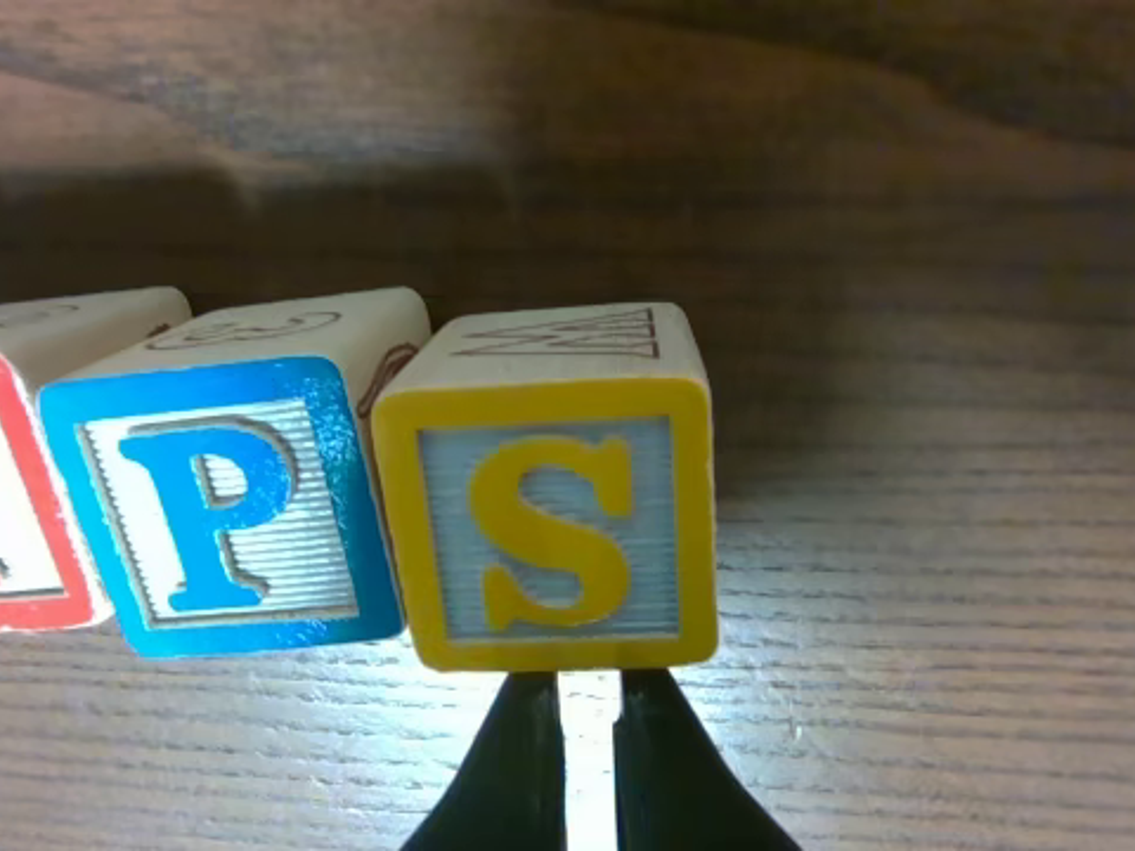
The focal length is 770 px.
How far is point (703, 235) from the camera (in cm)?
8.9
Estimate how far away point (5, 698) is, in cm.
12.1
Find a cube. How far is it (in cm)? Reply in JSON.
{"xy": [545, 410], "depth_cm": 6.6}
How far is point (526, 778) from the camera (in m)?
0.063
